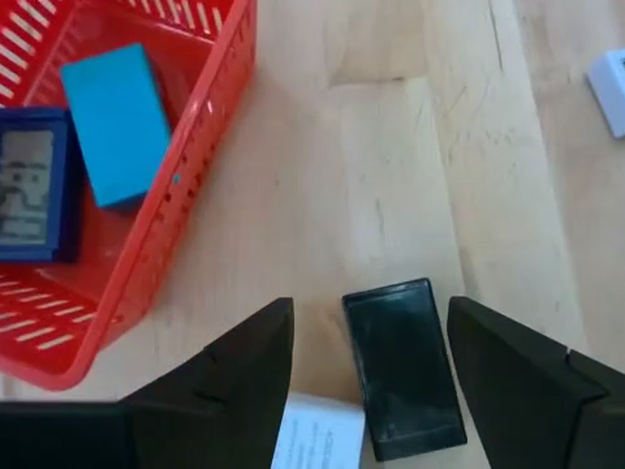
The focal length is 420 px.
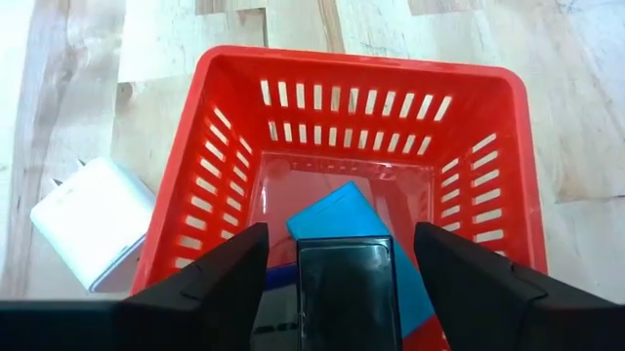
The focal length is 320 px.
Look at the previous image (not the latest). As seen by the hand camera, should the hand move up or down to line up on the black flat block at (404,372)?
down
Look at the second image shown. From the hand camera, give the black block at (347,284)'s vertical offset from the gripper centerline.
0.4 inches down
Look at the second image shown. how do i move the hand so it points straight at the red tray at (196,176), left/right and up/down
2.0 inches left, 0.8 inches up
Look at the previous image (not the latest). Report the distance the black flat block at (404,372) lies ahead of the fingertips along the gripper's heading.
1.1 inches
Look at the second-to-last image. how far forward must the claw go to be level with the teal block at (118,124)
2.8 inches
